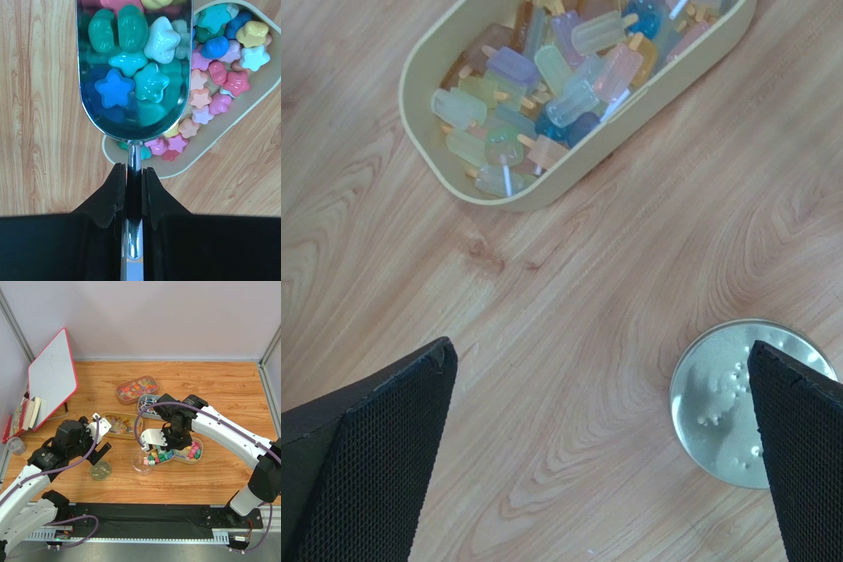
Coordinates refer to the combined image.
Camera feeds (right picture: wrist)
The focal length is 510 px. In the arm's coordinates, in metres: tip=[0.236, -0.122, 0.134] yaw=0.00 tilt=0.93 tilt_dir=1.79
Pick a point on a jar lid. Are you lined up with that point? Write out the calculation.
Jar lid: at (719, 403)
Spot straight below the gripper: (666, 327)
Error right in the image ≈ 0.028 m
Error up in the image ≈ -0.037 m
Image right, in the arm's axes = (cos(yaw), sin(yaw)) = (cos(0.00), sin(0.00)) = (1.000, 0.000)
Image up, in the arm's axes = (-sin(yaw), cos(yaw)) = (0.000, 1.000)
Move = error right × image right + error up × image up = 0.028 × (1.000, 0.000) + (-0.037) × (0.000, 1.000) = (0.028, -0.037) m
New position = tip + move = (0.236, -0.122) + (0.028, -0.037) = (0.264, -0.159) m
Distance to move = √(0.028² + (-0.037)²) = 0.046 m
Lined up (within 0.02 m)? 0.046 ≥ 0.02, so no
